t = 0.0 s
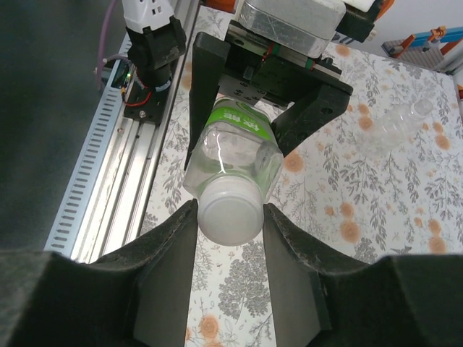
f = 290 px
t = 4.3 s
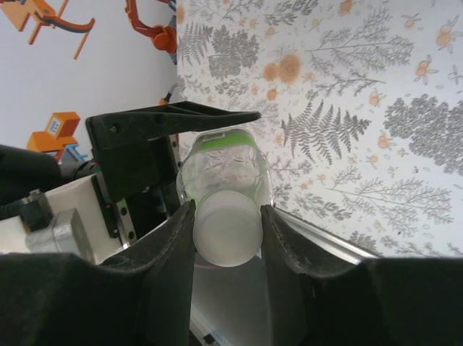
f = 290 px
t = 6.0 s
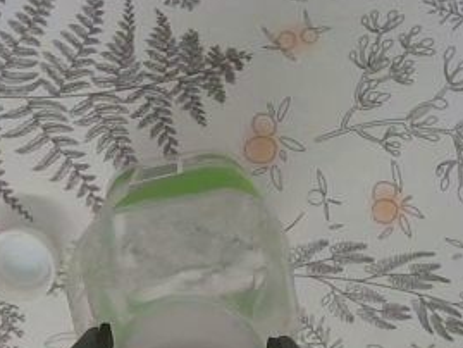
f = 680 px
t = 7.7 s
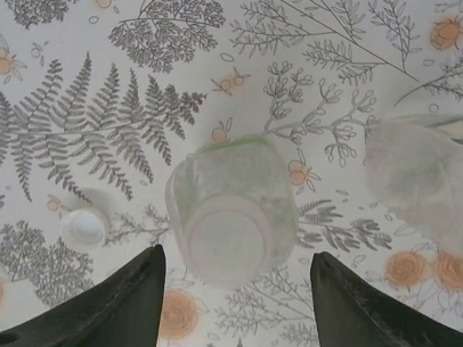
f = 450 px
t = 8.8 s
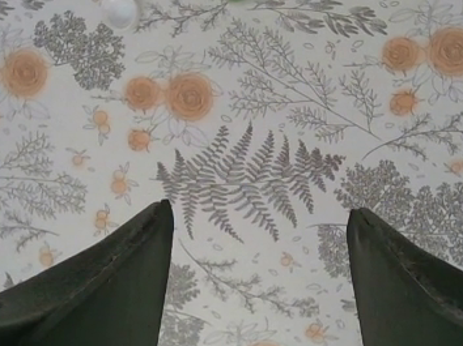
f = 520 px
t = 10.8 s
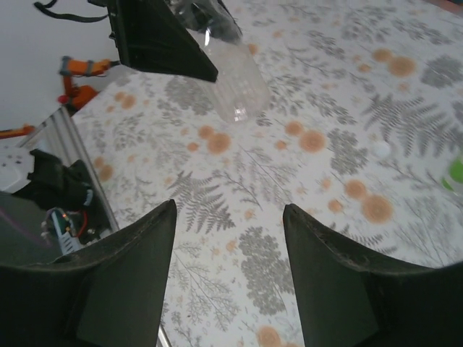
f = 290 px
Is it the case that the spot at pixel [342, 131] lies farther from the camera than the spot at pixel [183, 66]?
yes
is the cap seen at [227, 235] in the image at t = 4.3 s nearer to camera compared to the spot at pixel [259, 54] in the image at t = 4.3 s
yes
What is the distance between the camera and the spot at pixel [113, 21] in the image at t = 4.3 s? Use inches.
about 26.4 inches
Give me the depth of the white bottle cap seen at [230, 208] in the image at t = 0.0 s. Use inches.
about 5.4 inches
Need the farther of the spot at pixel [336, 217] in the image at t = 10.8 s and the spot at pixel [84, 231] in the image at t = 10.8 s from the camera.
the spot at pixel [84, 231] in the image at t = 10.8 s
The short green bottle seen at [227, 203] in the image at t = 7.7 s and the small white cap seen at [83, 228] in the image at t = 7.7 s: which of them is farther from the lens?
the small white cap
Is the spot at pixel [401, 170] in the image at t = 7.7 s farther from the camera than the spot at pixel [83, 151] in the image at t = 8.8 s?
no
